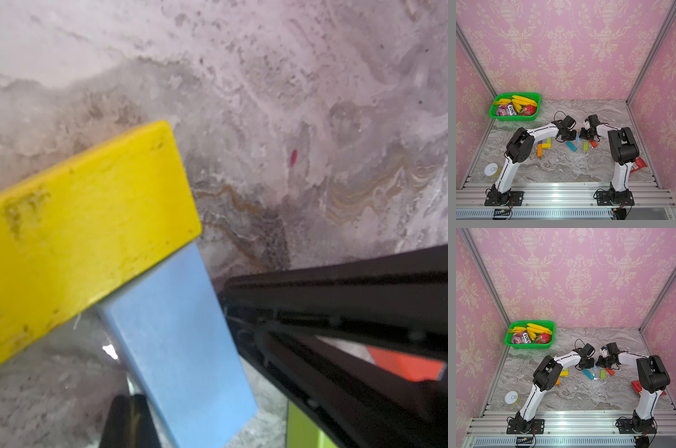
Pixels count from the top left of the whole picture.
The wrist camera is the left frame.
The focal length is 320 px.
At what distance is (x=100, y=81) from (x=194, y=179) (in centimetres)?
3.7

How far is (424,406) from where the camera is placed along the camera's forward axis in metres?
0.11

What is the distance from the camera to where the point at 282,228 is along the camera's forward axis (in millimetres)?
126

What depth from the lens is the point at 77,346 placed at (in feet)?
0.26

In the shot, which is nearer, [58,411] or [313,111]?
[58,411]

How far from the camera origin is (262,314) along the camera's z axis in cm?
9.8

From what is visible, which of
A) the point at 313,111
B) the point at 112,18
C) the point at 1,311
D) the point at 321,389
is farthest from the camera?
the point at 313,111

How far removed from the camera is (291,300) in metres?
0.09

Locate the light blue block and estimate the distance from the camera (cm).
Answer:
[175,363], 8.4 cm

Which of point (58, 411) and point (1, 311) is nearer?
point (1, 311)

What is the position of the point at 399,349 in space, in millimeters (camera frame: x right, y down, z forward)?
(35, 25, 81)

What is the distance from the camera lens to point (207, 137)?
9.9cm

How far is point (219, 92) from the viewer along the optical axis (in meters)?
0.10

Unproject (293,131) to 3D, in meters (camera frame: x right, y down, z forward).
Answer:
(0.022, -0.030, 0.122)

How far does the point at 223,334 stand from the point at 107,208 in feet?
0.16

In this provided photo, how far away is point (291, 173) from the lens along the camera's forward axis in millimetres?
125

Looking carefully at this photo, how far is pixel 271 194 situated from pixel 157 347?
6.4 centimetres

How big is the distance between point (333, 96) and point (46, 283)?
11.8 cm
